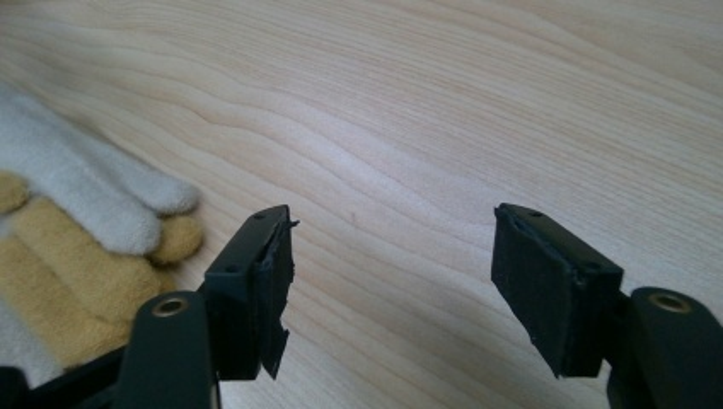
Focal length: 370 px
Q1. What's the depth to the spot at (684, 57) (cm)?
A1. 15.8 centimeters

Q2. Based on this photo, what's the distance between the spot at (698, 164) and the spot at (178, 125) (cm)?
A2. 23.0 centimeters

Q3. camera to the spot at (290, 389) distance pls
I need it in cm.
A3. 12.7 centimeters

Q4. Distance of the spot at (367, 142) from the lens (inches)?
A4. 6.6 inches

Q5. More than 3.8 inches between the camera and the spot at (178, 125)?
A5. yes

